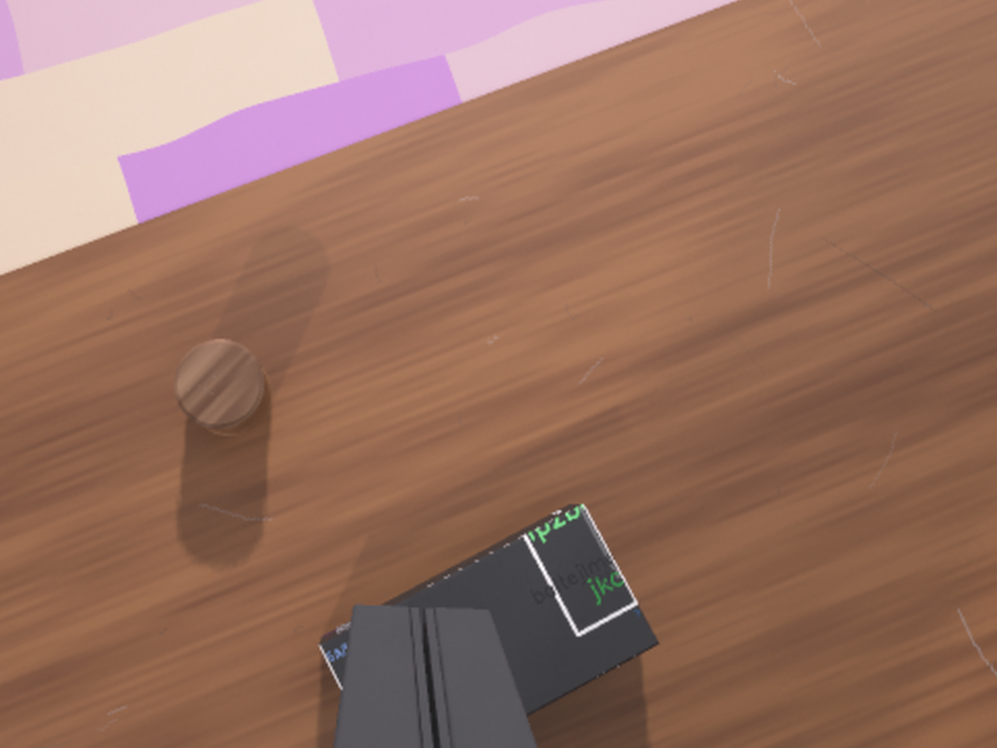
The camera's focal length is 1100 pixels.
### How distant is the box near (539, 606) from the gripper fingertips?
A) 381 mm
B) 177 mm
B) 177 mm

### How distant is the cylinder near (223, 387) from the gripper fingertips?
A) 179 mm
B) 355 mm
A) 179 mm

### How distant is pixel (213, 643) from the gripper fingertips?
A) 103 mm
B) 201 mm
B) 201 mm

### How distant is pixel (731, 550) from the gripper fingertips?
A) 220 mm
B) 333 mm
A) 220 mm

